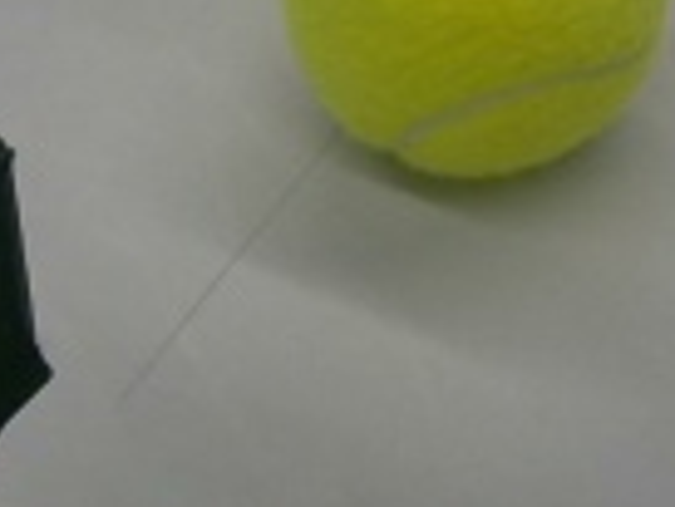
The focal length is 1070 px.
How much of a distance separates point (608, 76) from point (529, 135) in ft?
0.052

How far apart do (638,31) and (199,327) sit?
86 millimetres

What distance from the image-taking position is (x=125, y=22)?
23.4 centimetres

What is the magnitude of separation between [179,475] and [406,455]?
0.108ft

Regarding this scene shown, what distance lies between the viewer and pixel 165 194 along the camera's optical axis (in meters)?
0.200

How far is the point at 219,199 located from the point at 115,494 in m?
0.058

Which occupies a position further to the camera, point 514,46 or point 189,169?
point 189,169

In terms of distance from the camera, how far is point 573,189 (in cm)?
19.7

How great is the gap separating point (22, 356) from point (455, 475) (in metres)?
0.085

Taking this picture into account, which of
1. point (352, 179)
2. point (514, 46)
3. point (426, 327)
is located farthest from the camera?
point (352, 179)

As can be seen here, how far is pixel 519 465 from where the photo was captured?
0.161 metres

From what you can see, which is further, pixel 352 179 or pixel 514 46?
pixel 352 179

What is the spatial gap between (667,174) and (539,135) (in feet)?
0.130

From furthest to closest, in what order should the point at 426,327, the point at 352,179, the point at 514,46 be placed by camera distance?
1. the point at 352,179
2. the point at 426,327
3. the point at 514,46

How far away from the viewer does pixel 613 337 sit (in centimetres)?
17.4

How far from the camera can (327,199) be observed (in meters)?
0.197

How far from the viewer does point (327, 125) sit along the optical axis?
8.30 inches

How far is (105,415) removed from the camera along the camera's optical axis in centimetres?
17.0

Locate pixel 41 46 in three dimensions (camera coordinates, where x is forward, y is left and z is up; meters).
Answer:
(0.230, 0.061, 0.044)

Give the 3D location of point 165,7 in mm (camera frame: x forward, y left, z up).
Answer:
(237, 37, 54)

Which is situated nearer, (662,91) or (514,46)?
(514,46)

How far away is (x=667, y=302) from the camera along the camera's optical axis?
179mm

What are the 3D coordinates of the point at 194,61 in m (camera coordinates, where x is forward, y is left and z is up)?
(0.225, 0.029, 0.040)
